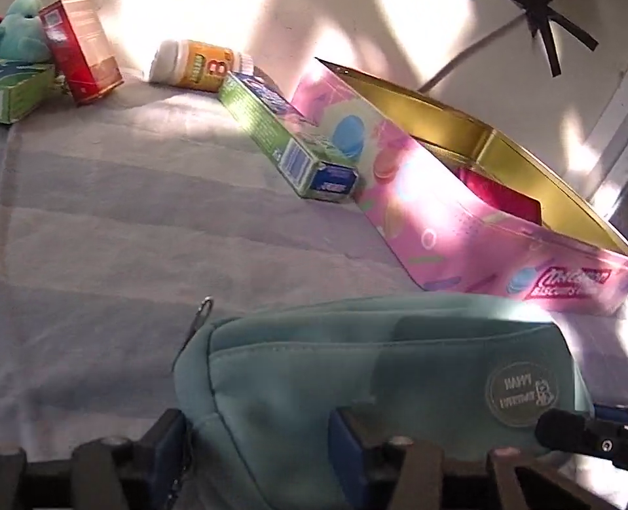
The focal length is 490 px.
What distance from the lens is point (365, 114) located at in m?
0.39

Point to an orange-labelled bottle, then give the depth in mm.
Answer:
(196, 63), 454 mm

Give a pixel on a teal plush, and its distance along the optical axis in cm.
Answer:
(6,27), 30.6 cm

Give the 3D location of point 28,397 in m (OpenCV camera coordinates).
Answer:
(-0.101, 0.049, 0.147)

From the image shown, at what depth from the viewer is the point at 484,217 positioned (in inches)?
11.42

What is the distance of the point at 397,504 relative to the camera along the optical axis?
0.07 m

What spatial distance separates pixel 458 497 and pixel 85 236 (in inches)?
8.31

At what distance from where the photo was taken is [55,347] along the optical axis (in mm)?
169

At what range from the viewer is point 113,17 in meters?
0.44

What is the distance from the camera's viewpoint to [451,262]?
30.5 cm

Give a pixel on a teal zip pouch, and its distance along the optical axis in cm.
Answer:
(334,371), 15.2 cm

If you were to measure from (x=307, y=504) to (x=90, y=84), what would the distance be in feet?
1.12

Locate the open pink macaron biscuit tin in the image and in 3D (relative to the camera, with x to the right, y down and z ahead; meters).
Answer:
(498,253), at (0.122, -0.003, 0.309)

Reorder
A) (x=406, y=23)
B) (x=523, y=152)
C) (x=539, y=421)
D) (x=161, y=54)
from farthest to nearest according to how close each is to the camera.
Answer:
(x=523, y=152), (x=406, y=23), (x=161, y=54), (x=539, y=421)

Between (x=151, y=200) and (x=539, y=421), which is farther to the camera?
(x=151, y=200)

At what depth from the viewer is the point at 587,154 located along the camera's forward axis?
757 mm

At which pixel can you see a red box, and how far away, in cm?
(78, 50), 32.1 cm

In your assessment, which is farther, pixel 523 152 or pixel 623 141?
pixel 623 141

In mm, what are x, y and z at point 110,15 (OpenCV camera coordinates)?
(-202, -258, 437)

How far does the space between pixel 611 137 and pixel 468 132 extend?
0.31 metres

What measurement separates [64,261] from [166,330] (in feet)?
0.20

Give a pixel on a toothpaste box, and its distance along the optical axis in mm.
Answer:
(288, 135), 370 mm

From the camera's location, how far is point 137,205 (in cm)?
26.7
